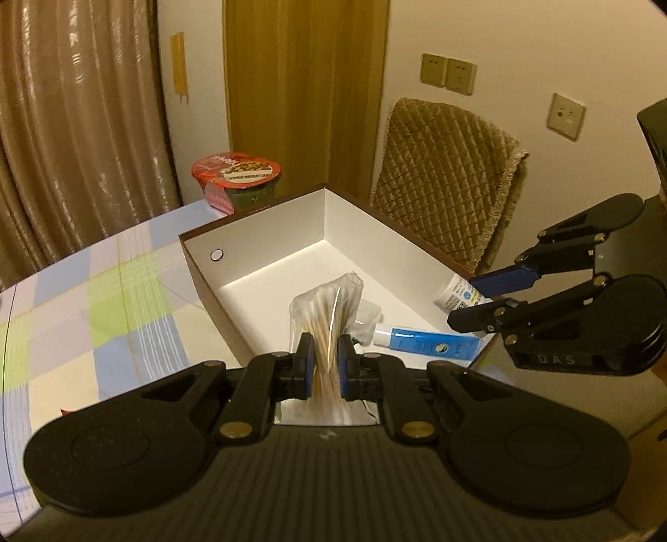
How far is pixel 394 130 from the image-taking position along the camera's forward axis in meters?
0.815

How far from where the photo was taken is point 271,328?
0.404 m

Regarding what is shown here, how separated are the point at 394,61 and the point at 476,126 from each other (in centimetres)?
34.6

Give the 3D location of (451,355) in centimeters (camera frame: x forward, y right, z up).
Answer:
(36.0, 15.7, -11.4)

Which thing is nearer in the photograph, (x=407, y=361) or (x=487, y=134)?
(x=407, y=361)

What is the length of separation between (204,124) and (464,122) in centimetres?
70.5

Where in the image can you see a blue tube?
(430, 344)

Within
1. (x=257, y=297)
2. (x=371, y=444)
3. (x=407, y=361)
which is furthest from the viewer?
(x=257, y=297)

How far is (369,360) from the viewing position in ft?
0.353

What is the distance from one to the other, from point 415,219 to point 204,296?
667mm

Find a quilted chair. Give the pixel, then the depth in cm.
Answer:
(446,184), 74.6 cm

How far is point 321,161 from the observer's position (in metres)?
0.871

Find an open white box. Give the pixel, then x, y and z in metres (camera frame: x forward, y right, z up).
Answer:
(267, 234), at (0.459, -0.090, 0.047)

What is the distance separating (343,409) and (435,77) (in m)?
0.846

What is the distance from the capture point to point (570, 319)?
0.350ft

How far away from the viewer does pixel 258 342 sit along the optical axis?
38.6 centimetres

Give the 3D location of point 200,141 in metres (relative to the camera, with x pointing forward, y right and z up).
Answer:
(0.857, -0.395, 0.383)

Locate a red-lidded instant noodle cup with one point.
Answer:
[238,177]

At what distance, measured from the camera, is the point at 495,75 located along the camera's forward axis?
1.833ft

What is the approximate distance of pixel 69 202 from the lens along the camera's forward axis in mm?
1058

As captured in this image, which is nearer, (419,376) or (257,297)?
(419,376)
